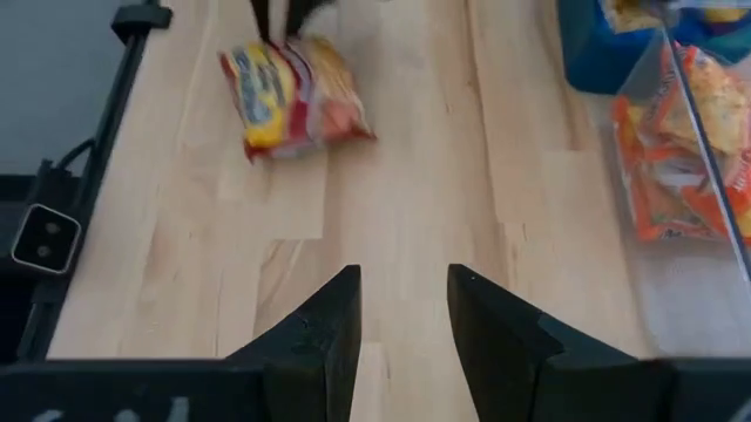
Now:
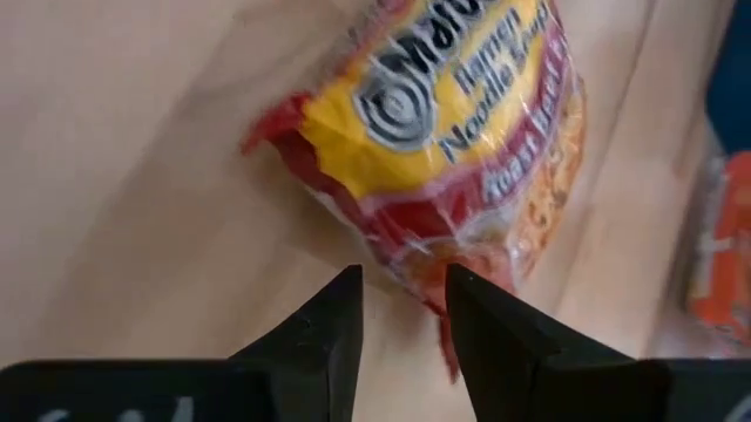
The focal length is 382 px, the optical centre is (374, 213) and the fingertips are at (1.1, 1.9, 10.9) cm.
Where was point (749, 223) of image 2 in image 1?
[634, 151]
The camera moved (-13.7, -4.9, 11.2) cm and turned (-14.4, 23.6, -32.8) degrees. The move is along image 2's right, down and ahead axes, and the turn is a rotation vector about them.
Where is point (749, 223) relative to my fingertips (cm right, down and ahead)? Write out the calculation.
Same point in image 1: (634, 151)
Lens distortion: small
Without the rotation = (634, 151) rotated by (14.4, -23.6, 32.8) degrees = (474, 163)
Parallax in x = 474 − 749 = -275 px
Pixels from centre = 474 − 374 = 100 px
Depth = (focal length × move right − pixels from centre × move ahead) ÷ parallax = (382 × (-13.7) − 100 × 11.2) ÷ (-275) = (-5233.4 − 1120) ÷ (-275) = -6353.4 ÷ (-275) = 23.1 cm
Right of the camera ≈ 23.0 cm
Down from the camera ≈ 0.6 cm
From the fingertips = (right, down, depth) − fingertips = (23.0, 0.6, 23.1) − (1.1, 1.9, 10.9) = (21.9, -1.3, 12.2) cm
Between the fingers? no
